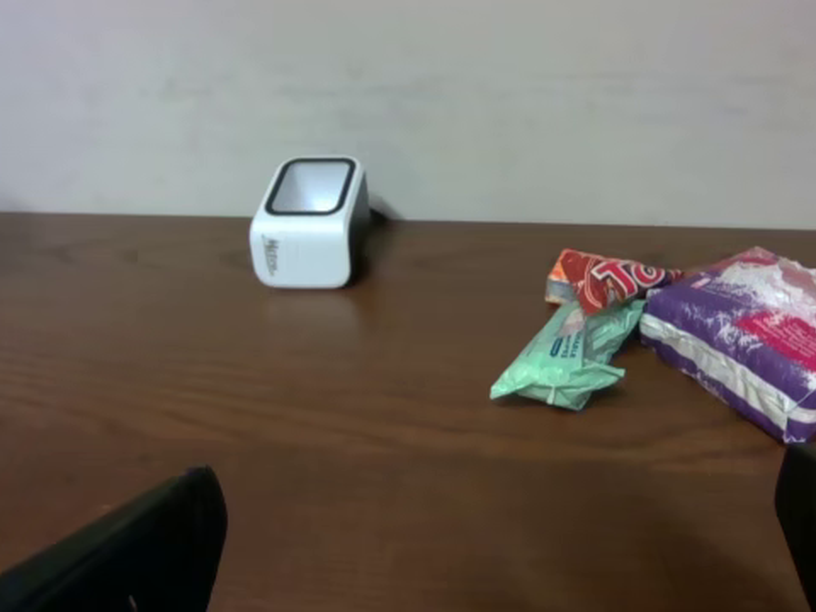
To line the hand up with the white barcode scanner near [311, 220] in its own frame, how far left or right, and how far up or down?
Left: 0.154 m, down: 0.062 m
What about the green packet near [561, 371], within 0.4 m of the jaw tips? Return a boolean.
True
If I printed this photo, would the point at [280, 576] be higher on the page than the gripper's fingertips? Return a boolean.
False
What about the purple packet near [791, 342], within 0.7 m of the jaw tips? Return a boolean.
True
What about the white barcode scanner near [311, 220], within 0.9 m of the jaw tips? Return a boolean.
True
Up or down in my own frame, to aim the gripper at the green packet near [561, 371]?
Down
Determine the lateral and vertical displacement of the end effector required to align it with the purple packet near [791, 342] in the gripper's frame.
Right: 0.177 m, down: 0.083 m
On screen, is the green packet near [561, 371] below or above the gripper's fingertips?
Above
